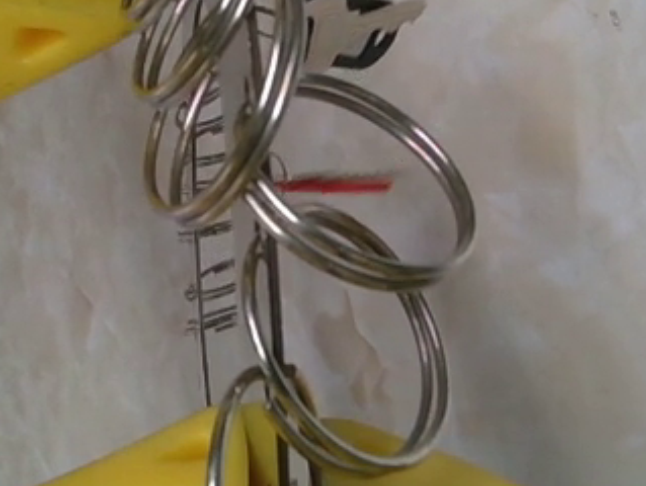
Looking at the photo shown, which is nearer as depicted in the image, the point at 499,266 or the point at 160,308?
the point at 499,266

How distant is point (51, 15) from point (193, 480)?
2.04 inches

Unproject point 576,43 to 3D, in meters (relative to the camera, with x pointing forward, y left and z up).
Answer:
(0.252, -0.080, 0.063)

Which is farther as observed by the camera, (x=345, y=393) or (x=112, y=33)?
(x=345, y=393)

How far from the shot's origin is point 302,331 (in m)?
0.339

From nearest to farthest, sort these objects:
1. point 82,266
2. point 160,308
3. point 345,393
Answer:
point 345,393, point 160,308, point 82,266

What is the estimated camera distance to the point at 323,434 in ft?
0.282

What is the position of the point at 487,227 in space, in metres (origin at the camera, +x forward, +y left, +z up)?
(0.278, -0.056, 0.006)

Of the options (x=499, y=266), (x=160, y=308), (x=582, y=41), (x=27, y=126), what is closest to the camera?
(x=582, y=41)

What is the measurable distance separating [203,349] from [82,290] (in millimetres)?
112

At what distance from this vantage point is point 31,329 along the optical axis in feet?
1.618

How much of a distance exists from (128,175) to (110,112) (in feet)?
0.126

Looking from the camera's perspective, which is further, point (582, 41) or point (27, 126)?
point (27, 126)

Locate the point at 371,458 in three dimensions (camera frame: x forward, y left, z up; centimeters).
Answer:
(8.1, -0.5, -2.1)

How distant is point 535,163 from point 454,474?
20.0 cm

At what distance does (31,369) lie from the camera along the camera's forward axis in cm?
49.5

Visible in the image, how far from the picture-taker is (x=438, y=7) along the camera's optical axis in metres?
0.284

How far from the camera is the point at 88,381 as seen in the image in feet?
1.483

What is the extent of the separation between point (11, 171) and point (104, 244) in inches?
4.60

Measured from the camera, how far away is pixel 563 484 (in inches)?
10.52

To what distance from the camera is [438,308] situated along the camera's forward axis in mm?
293

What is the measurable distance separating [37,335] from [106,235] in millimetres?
102

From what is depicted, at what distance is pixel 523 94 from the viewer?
265mm
